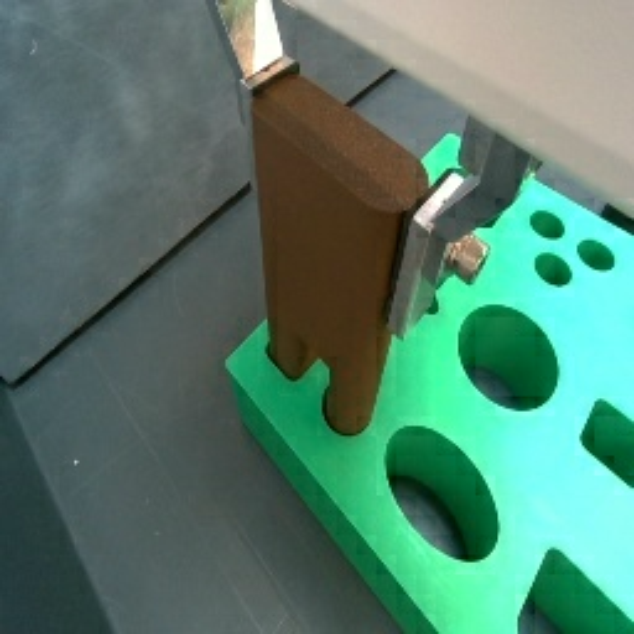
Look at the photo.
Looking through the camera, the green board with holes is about 0.255 m away.
